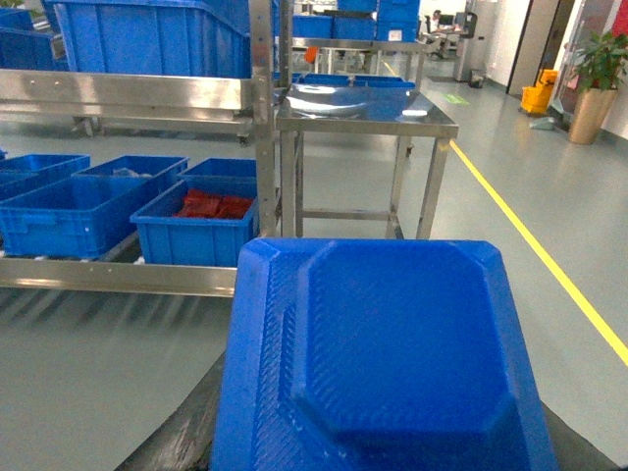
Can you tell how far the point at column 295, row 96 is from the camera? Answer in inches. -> 57.4 inches
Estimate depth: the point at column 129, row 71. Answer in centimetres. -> 92.4 centimetres
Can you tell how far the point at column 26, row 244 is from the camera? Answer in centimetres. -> 125.8 centimetres
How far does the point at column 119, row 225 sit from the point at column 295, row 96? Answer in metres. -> 0.770 metres
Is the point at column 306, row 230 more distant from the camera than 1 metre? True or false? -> true
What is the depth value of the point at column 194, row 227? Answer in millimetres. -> 1178 millimetres
